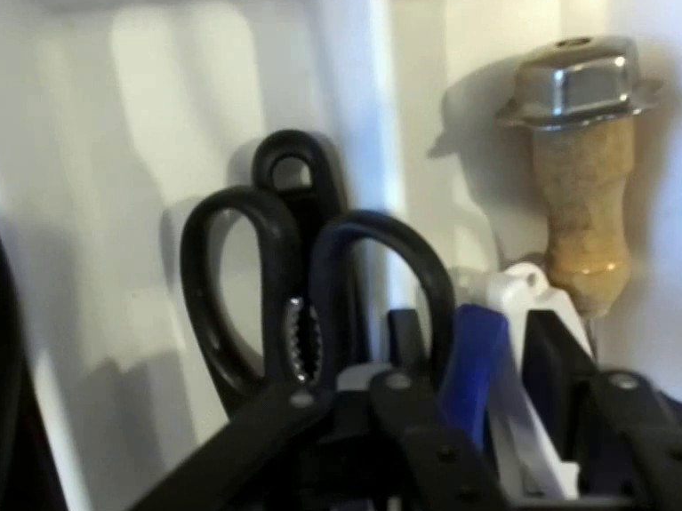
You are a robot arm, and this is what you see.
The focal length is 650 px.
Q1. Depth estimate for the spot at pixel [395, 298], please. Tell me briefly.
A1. The camera is 16.7 cm from the spot at pixel [395, 298].

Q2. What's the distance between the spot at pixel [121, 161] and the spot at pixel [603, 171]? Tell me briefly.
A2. About 13.7 cm.

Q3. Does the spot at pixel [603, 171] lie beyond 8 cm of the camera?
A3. yes

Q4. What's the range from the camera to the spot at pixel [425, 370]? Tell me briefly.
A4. Its depth is about 14.1 cm.

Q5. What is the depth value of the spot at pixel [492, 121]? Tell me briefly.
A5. I'd estimate 20.7 cm.

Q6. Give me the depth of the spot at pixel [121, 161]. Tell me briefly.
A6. I'd estimate 18.8 cm.

